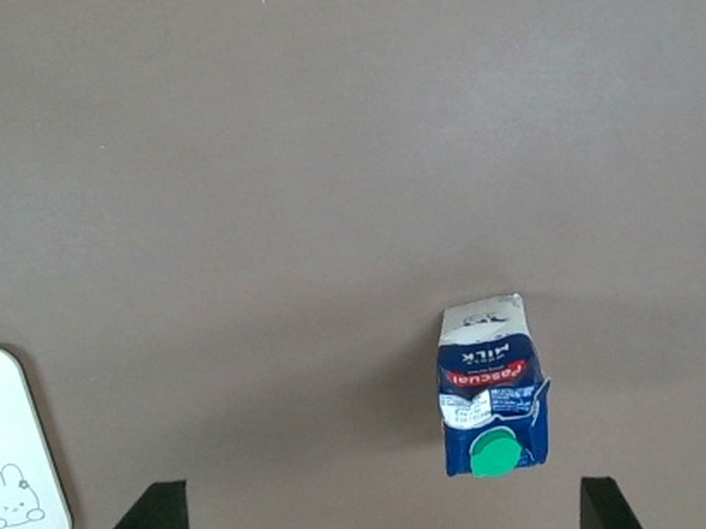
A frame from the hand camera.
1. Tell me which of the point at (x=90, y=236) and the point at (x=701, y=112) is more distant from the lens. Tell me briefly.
The point at (x=90, y=236) is the farther one.
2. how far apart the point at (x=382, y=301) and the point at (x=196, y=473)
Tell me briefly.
My estimate is 10.0 in.
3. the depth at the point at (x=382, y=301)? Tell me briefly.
Somewhere near 24.8 in.
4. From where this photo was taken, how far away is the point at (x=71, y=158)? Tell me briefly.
That's 25.8 in.
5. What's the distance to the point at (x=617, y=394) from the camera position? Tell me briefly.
Looks like 24.0 in.
